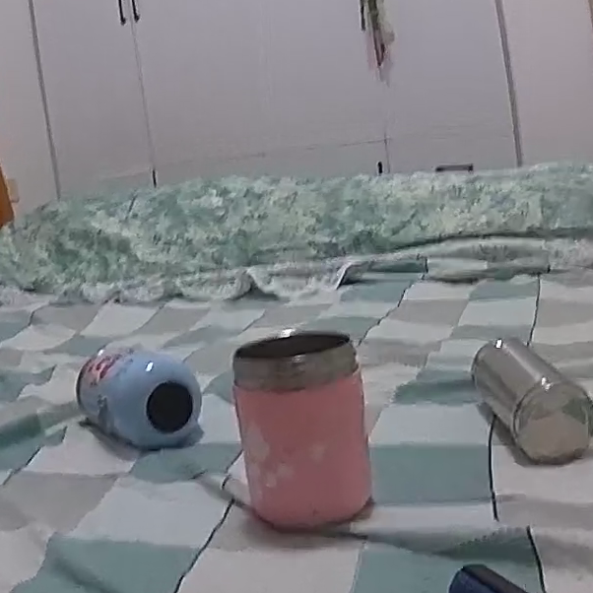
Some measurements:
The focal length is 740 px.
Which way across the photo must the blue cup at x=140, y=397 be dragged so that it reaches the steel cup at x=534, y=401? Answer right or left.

Right

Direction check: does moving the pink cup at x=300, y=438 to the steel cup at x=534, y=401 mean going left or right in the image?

Right

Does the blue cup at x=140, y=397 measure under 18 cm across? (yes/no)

Yes

